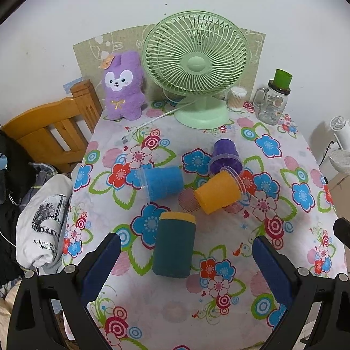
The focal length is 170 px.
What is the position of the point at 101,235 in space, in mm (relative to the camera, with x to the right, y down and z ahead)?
(-161, 126, 313)

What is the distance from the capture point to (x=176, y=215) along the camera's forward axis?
27.1 cm

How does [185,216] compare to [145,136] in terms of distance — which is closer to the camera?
[185,216]

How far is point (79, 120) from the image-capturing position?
23.46 inches

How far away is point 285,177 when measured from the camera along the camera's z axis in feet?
1.184

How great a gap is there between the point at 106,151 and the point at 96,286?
0.421 meters

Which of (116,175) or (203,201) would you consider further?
(116,175)

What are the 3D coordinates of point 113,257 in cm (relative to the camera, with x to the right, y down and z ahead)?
(-4.3, 5.5, 9.7)

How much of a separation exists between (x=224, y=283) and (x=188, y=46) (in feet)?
1.449

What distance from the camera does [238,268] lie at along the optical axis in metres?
0.260

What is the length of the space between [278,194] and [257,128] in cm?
23.3

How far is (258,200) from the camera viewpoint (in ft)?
1.091

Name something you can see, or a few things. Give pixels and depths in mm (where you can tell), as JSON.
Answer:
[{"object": "purple cup", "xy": [225, 159], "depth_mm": 319}, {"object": "purple plush toy", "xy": [123, 86], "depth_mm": 418}, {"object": "flowered table", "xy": [247, 251], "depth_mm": 277}, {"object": "glass jar", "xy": [273, 104]}, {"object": "orange cup", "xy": [218, 192], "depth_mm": 291}, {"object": "blue cup", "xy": [163, 182], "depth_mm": 310}]

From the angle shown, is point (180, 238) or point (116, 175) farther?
point (116, 175)

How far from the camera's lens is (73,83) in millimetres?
452

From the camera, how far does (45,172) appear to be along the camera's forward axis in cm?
71.8

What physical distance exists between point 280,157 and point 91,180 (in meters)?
0.515

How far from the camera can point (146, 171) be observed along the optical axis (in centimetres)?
31.2
